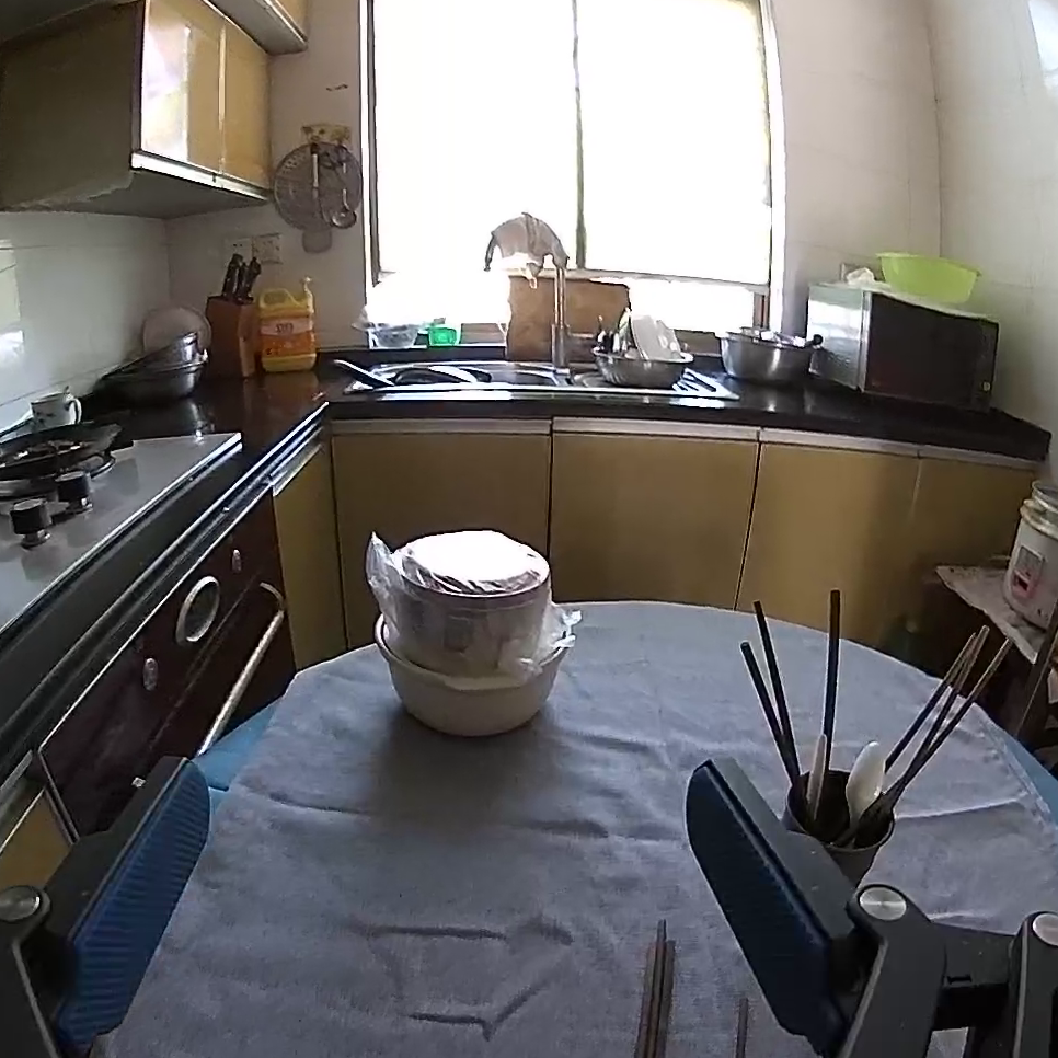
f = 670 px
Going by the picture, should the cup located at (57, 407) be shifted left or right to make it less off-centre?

right

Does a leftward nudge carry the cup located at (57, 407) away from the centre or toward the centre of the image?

away from the centre

